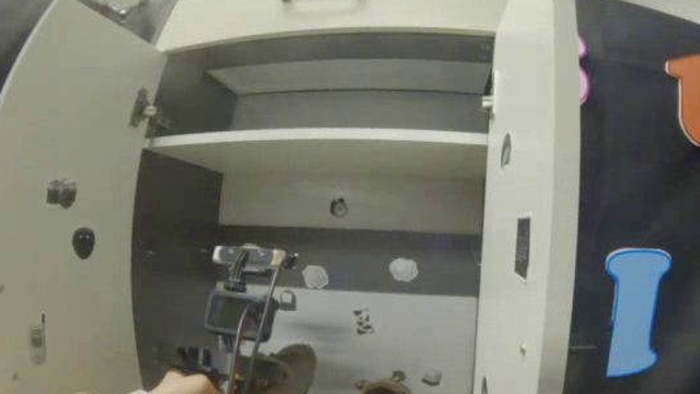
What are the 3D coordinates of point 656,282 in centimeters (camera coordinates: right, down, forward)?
(59.4, 17.5, 64.2)

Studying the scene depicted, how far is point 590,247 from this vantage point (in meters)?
0.687

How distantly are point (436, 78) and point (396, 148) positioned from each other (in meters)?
0.230

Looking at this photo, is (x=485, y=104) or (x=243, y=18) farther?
(x=243, y=18)

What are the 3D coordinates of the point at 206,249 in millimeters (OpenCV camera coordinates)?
(-278, 98, 765)

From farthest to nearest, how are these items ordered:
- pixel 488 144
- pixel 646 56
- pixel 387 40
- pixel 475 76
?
pixel 646 56 > pixel 475 76 > pixel 387 40 > pixel 488 144

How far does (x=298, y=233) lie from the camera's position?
0.781 metres

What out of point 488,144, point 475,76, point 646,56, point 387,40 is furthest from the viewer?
point 646,56

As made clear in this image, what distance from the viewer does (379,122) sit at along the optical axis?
776 mm

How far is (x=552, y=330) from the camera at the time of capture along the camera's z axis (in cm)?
17.0

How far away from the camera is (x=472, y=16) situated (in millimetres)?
473

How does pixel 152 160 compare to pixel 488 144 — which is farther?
pixel 152 160

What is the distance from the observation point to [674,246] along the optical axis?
0.641 m

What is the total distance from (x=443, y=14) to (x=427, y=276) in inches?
19.25

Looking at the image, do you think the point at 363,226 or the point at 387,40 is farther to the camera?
the point at 363,226

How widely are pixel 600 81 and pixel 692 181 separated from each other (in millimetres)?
313

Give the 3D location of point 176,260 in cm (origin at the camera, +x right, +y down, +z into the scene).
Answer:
(-30.0, 10.4, 66.6)

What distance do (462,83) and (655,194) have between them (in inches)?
17.90

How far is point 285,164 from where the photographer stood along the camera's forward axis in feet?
2.278

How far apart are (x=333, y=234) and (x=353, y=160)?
19.7 centimetres

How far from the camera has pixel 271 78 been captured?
72.7 centimetres

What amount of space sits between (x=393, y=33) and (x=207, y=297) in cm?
60.1

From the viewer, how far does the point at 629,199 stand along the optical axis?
2.218ft
